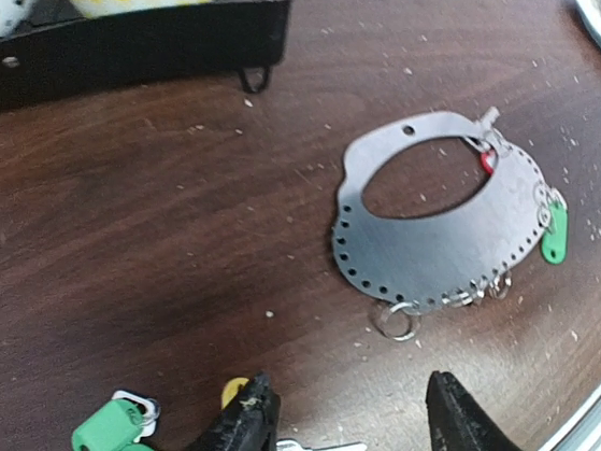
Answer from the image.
If you push the green-tagged key at column 553, row 245 sideways from its right side, as seen from the camera, does it move away from the gripper or toward the gripper?
=> toward the gripper
Swinging the camera right or left would put the black dish rack at column 58, row 55 farther from the centre of view. Which is it?
=> right
